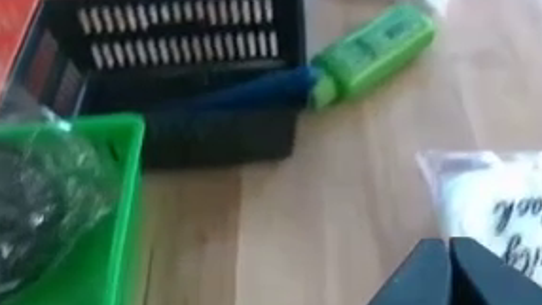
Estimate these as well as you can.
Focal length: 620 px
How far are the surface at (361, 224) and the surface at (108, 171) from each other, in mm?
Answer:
127mm
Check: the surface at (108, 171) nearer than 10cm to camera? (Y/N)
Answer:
N
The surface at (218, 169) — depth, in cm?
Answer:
35.8cm
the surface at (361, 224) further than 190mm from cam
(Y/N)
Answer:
Y
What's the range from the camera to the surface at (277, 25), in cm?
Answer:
39.1cm
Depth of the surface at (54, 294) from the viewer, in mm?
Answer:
316mm
